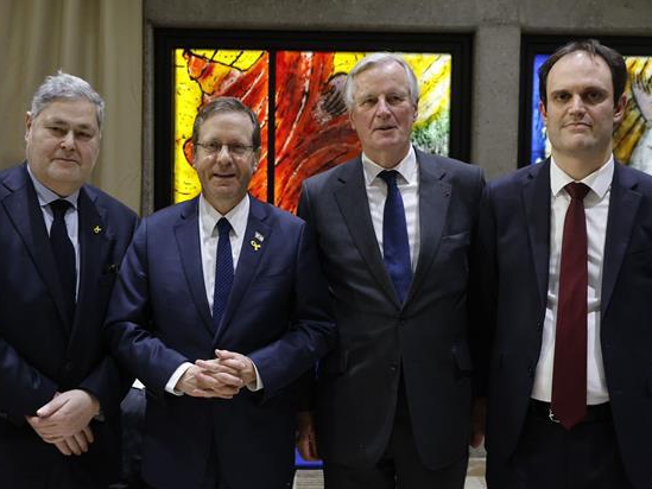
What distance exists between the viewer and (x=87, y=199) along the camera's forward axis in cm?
225

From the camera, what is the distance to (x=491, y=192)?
2.23 m

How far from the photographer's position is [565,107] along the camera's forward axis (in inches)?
80.4

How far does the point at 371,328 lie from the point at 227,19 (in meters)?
2.99

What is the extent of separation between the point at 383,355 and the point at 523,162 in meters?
3.07

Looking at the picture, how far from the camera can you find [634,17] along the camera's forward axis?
4.78m

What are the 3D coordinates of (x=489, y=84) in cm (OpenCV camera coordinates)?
(94, -91, 477)

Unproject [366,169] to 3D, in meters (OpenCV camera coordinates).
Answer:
(0.11, -0.21, 2.33)

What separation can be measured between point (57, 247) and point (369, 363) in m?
0.87

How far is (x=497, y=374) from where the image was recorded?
211 cm

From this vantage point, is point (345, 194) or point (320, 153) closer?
point (345, 194)

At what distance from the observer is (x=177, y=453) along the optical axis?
210cm

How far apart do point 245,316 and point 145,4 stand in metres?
3.06

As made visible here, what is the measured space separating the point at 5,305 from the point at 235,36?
3069mm

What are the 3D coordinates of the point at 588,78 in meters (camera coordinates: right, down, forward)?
(0.63, -0.40, 2.02)

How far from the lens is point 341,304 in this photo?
7.37ft

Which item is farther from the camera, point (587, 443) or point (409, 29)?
point (409, 29)

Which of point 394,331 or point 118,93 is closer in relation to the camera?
point 394,331

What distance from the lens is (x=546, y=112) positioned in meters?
2.12

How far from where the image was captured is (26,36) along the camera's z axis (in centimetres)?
454

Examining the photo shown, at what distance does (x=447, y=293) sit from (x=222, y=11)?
302 cm
